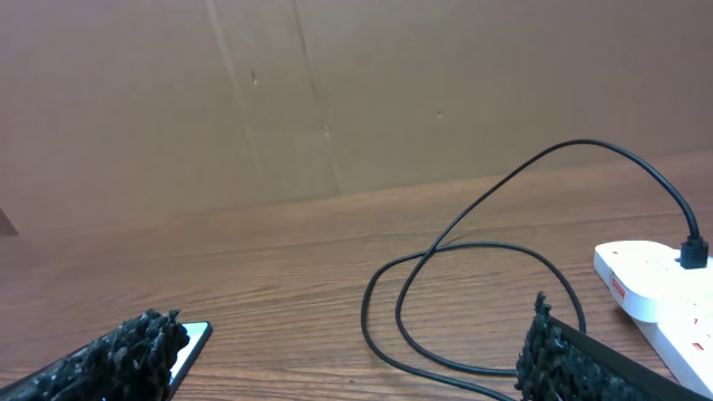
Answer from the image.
What's the distance to the spot at <156, 269> from the camera position, in centimeters? Roughly is fine. Around 56 cm
Is the spot at <363, 145> set back farther from the camera than the spot at <47, 345>? Reply YES or NO. YES
the camera and the spot at <58, 126> more than 120 cm apart? Reply YES or NO. NO
Length of the straight line joining the spot at <47, 345> and the spot at <363, 145>, in centimeters? Roughly is fine. Around 51 cm
Need depth of the spot at <535, 181> from the camera. (in centimeters) Roughly is fine. Around 55 cm
I'm trying to figure out if the spot at <115, 42> or the spot at <615, 75> is closer to the camera. Which? The spot at <615, 75>
Estimate the real-world distance between the spot at <615, 75> and the spot at <58, 126>. (in centimeters) Roughly is fine. Around 98 cm
